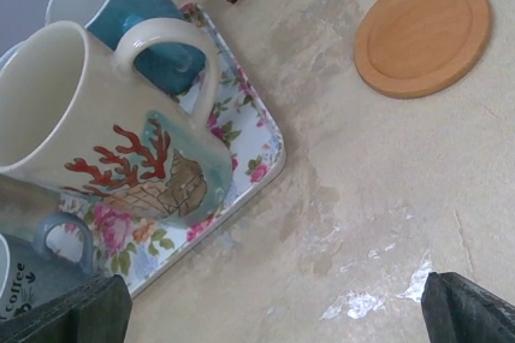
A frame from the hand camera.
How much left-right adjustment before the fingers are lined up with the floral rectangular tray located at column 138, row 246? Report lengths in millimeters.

120 mm to the left.

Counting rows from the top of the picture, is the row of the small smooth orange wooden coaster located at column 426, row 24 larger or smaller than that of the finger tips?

Smaller.

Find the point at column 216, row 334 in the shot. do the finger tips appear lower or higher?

Higher.

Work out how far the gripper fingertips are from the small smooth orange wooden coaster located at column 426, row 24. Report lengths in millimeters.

243 mm.

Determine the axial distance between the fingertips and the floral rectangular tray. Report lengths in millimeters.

160 mm.

